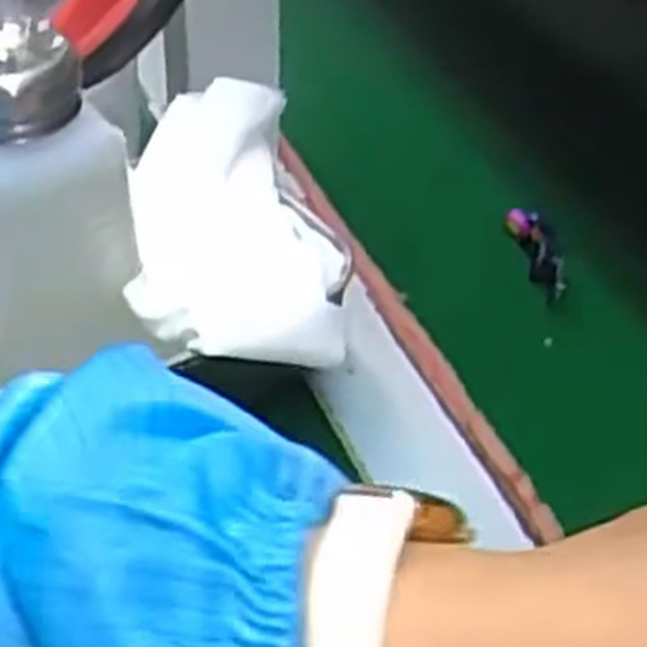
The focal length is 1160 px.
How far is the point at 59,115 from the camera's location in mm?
317

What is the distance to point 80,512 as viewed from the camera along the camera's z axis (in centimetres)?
24.1

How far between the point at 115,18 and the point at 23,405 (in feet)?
0.630

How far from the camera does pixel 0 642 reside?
25.7cm

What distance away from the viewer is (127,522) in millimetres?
241

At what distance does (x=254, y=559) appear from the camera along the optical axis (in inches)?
9.73

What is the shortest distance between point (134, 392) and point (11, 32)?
0.114m

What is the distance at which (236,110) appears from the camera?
0.412 m

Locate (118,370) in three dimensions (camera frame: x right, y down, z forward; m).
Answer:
(-0.051, 0.011, 0.287)

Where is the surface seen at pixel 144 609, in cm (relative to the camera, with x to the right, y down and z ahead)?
(-3.6, 5.7, 23.9)

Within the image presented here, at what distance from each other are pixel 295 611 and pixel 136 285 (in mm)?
141

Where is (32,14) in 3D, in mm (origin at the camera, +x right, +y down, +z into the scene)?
(-85, -90, 331)

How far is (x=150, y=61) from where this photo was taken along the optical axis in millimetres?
549

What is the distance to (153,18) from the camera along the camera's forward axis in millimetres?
408

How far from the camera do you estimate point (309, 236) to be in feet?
1.271

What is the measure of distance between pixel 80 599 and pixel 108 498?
20 mm

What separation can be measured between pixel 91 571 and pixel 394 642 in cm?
6.2

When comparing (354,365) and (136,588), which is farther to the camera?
(354,365)
